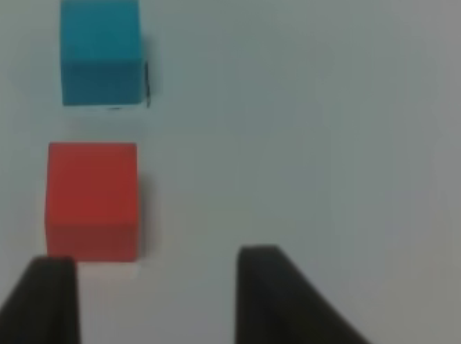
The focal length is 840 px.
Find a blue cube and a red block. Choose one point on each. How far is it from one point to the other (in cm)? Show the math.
Blue cube: pixel (101, 46), depth ≈ 41.6 cm
Red block: pixel (93, 205), depth ≈ 36.2 cm
Gap across the image ≈ 7.1 cm
Depth gap = 41.6 - 36.2 = 5.4 cm
Straight-line distance = √(gap across the image² + depth gap²) = √(7.1² + 5.4²) = 8.9 cm
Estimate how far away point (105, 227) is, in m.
0.36
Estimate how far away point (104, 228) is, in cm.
36.0
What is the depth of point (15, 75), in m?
0.45
